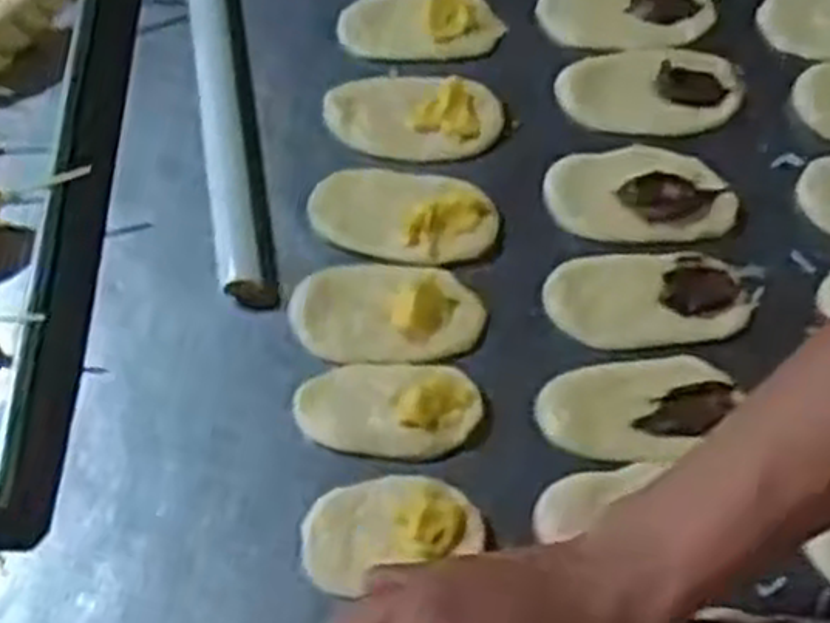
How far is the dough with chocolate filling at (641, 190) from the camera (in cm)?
61.8
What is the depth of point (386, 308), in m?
0.587
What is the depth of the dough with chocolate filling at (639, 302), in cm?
59.4
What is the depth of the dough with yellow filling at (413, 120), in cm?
65.3
